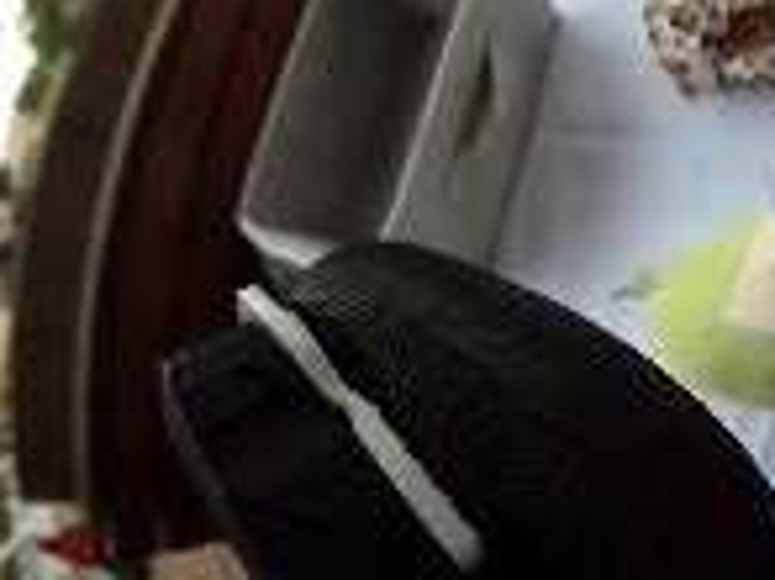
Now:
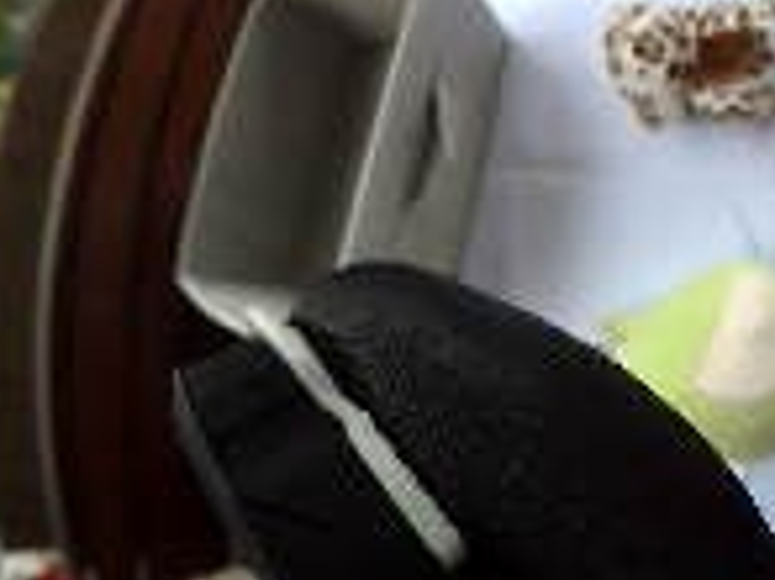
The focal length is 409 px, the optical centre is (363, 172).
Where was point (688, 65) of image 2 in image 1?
[719, 35]
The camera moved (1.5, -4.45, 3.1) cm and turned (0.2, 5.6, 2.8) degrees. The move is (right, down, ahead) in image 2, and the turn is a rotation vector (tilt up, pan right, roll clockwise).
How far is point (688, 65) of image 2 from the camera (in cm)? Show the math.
In image 1: (719, 35)
Lens distortion: too large to triangulate
Estimated depth: about 26.1 cm
